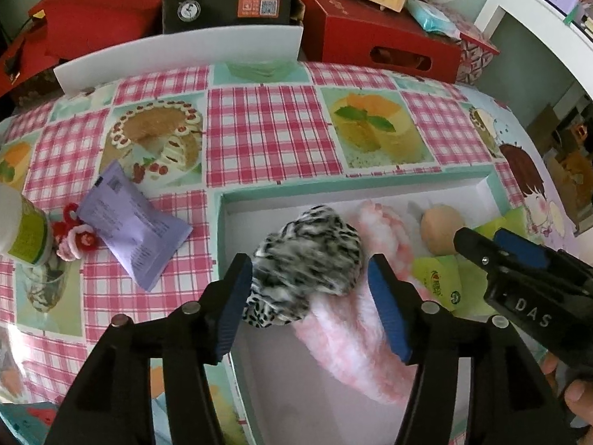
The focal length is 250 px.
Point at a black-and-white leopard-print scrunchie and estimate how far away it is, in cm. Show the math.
Position in the image: (304, 262)
Opposite edges: (273, 232), (312, 296)
Size in pixels = √((312 − 273)² + (296 − 232)²) = 75 px
Real size ≈ 4.4 cm
Depth = focal length × real size ÷ size in pixels = 250 × 4.4 ÷ 75 = 14.7 cm
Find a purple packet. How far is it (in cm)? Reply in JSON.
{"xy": [133, 224], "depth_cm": 15.5}
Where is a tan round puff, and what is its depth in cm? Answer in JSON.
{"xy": [441, 227], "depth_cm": 20.8}
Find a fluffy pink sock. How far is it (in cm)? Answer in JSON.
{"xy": [375, 348], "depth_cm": 12.2}
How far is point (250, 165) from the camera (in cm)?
21.6
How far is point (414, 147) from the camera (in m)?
0.268
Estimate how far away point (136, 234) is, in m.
0.153
